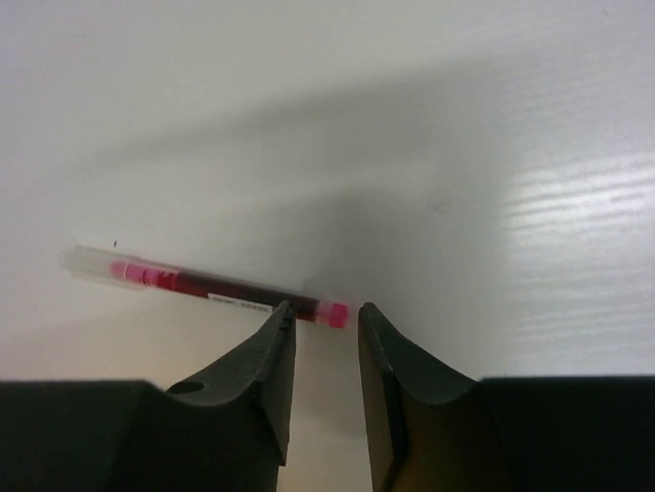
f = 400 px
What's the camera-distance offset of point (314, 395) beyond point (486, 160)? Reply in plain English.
Relative to point (486, 160), point (314, 395) is further back by 3.3 cm.
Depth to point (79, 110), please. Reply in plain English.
From the viewpoint of this photo, point (79, 110) is 18.3 cm away.
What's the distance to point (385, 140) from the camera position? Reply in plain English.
The camera sees point (385, 140) at a depth of 14.5 cm.
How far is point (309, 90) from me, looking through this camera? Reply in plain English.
Along the camera's viewing axis, point (309, 90) is 15.0 cm out.
